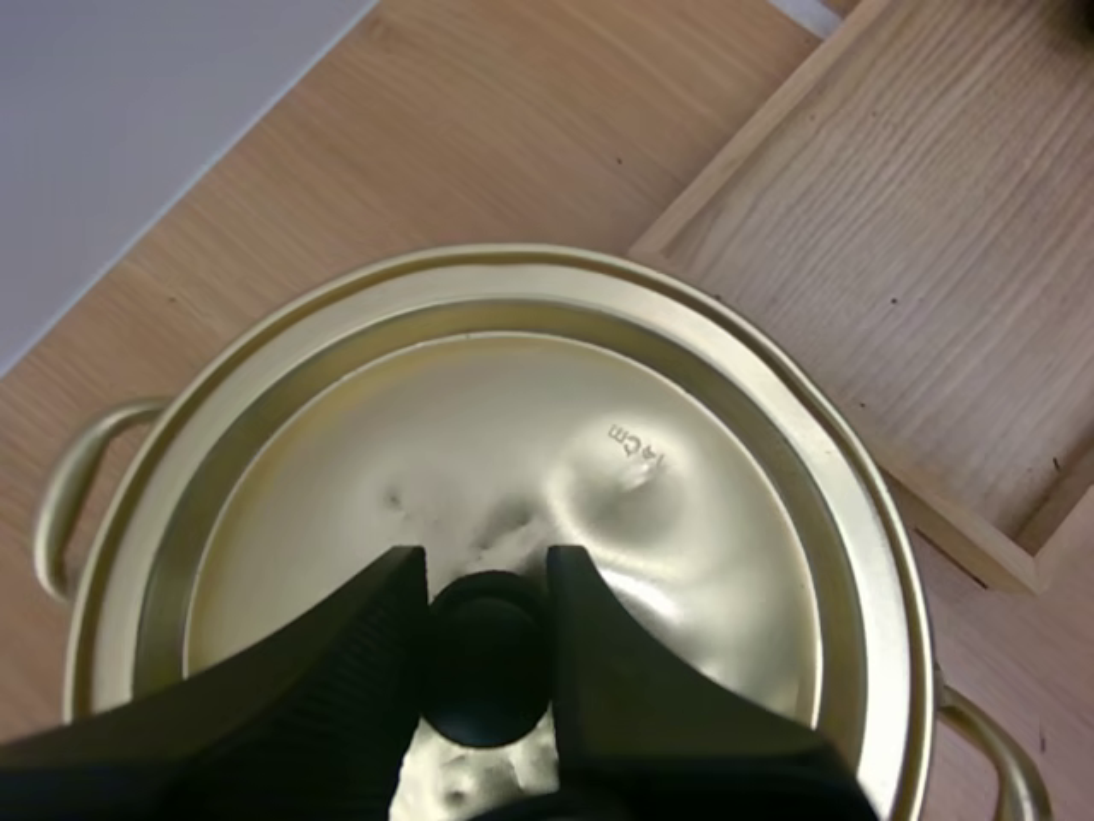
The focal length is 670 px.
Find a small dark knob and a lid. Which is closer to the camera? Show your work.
Small dark knob: at (488, 669), depth ≈ 11.6 cm
Lid: at (515, 464), depth ≈ 14.6 cm
Depths: 11.6 < 14.6
Closer to the camera: small dark knob
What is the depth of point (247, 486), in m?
0.146
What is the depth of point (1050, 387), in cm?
21.6
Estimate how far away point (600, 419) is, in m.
0.146
